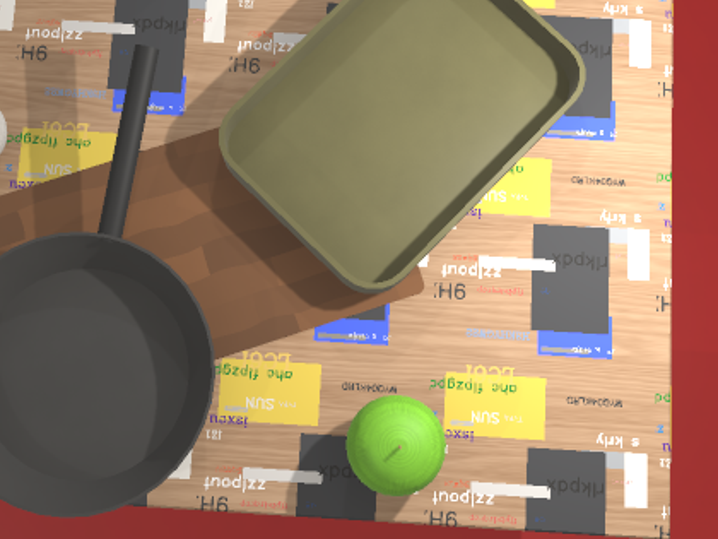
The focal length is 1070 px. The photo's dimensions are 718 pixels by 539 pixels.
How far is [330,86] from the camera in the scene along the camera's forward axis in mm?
981

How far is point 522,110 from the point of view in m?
0.986

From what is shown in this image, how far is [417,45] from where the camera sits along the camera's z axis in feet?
3.246

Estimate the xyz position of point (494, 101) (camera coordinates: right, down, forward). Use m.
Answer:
(0.125, -0.155, 0.986)

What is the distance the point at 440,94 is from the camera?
98.4 centimetres

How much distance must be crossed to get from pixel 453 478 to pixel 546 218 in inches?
9.73

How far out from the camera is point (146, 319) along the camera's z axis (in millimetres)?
945

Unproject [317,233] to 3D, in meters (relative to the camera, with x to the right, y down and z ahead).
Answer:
(-0.038, -0.033, 0.963)

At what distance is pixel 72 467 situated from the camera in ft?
3.037

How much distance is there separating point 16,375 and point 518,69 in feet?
1.751

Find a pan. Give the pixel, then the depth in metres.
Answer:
(77, 358), 0.938 metres

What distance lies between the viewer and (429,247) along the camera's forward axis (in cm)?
92.6

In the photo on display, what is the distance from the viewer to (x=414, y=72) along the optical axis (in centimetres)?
98.6

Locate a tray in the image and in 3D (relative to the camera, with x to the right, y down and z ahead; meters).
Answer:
(400,112), at (0.039, -0.145, 0.980)
